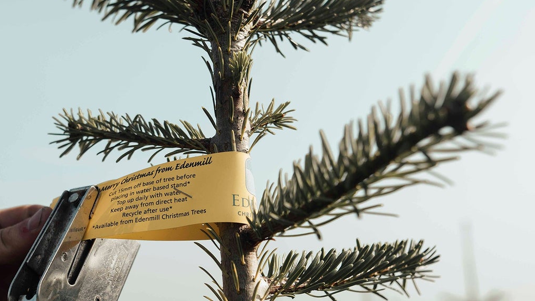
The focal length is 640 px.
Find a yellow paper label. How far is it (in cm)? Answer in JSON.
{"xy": [175, 200], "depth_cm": 32.6}
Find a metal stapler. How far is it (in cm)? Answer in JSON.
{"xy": [69, 271], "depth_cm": 37.0}
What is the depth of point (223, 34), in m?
0.36
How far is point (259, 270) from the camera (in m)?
0.33
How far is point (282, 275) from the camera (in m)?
0.34
